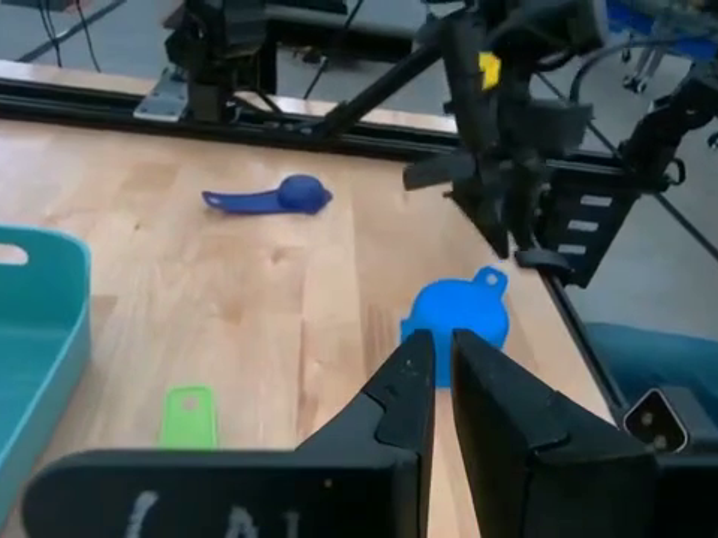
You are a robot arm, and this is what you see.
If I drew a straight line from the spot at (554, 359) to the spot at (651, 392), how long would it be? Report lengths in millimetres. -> 84
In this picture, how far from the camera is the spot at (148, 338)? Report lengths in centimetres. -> 35.2
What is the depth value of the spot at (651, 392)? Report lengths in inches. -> 12.2
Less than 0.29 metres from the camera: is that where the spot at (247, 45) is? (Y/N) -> N
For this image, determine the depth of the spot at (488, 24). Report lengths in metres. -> 0.380
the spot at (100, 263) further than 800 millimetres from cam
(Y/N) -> N
